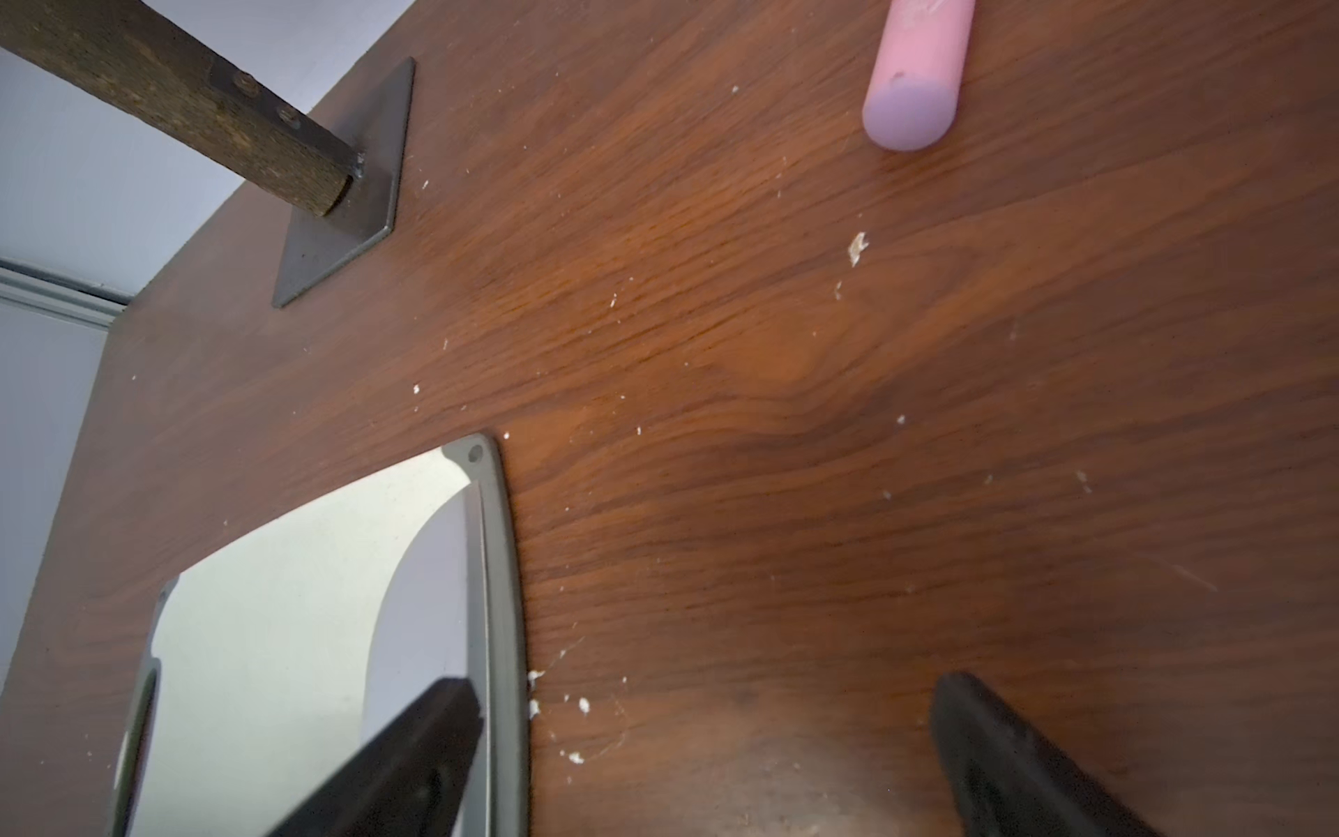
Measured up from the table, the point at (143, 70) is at 10.9 cm.
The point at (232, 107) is 7.6 cm above the table.
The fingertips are 4.9 cm off the table.
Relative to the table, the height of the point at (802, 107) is 0.0 cm.
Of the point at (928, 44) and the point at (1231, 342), the point at (1231, 342) is lower.
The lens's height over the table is 14.3 cm.
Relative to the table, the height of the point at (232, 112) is 7.5 cm.
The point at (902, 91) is 2.3 cm above the table.
